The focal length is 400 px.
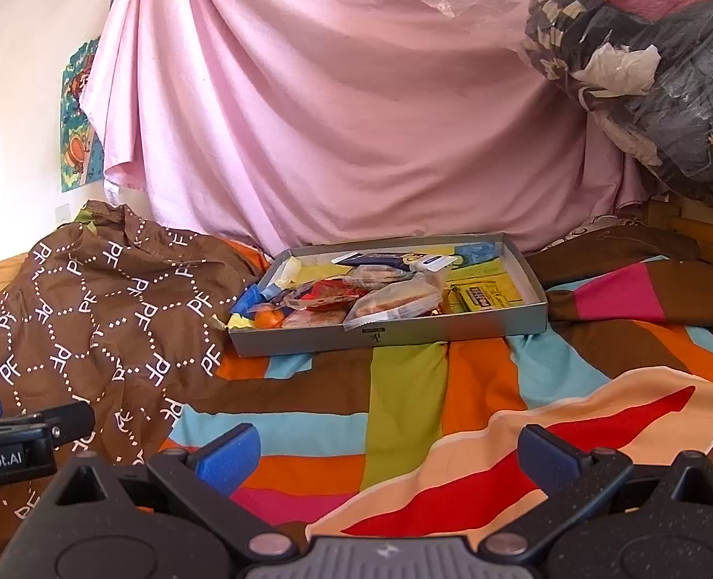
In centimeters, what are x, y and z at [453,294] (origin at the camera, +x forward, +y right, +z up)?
(49.2, 12.1, -0.5)

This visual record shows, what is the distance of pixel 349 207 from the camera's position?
617 mm

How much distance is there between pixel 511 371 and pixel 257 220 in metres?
0.465

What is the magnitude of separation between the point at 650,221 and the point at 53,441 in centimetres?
74.1

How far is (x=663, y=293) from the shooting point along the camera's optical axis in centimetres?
32.3

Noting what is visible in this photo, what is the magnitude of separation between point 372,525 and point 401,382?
0.465 ft

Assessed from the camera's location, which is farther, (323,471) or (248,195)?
(248,195)

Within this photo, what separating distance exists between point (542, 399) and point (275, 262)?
17.22 inches

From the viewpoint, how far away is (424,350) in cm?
39.3

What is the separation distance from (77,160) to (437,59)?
2.708 ft

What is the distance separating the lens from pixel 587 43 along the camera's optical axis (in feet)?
1.103

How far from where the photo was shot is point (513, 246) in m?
0.538

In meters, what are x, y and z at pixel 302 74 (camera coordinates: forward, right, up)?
(0.606, -0.095, 0.363)

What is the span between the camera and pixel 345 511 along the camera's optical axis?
279 millimetres

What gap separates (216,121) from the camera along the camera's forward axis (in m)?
0.614

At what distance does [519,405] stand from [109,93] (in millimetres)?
874

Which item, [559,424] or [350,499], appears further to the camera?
[350,499]

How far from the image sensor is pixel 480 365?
0.361 metres

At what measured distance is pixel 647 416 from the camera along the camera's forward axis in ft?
0.742

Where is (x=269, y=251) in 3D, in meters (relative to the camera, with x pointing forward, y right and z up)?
(0.645, -0.141, 0.063)

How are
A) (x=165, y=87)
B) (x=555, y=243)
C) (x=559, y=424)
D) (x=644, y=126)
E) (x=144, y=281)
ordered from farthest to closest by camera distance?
(x=165, y=87) → (x=555, y=243) → (x=144, y=281) → (x=644, y=126) → (x=559, y=424)

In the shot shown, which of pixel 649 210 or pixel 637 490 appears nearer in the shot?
pixel 637 490

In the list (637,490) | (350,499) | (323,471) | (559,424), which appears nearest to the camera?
(637,490)
